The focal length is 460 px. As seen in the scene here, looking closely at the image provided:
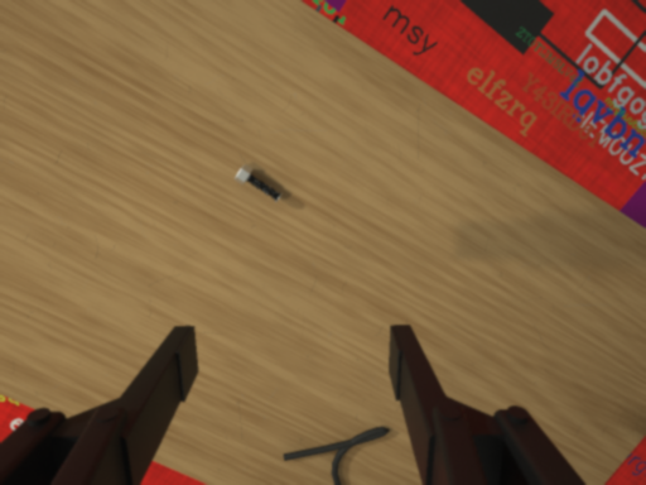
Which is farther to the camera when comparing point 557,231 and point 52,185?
point 557,231

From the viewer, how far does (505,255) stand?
0.280 metres

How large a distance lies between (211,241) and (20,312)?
0.121 meters

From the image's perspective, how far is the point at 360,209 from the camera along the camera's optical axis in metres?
0.268

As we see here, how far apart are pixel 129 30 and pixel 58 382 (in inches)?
8.27

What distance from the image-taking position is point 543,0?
0.246m

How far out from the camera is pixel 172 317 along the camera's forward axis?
0.914 feet

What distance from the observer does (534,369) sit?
30.1 centimetres

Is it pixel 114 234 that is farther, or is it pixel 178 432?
pixel 178 432

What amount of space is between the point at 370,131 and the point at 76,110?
0.158m

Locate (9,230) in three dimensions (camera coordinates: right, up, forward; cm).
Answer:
(-17.6, 0.7, 26.0)

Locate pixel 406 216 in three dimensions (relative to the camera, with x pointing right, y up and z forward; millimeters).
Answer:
(49, 15, 270)

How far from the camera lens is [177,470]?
0.306m

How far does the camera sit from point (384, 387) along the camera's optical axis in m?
0.298

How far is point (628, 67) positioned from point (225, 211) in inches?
9.41

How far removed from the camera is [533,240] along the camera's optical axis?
27.8 centimetres

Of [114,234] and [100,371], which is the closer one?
[114,234]
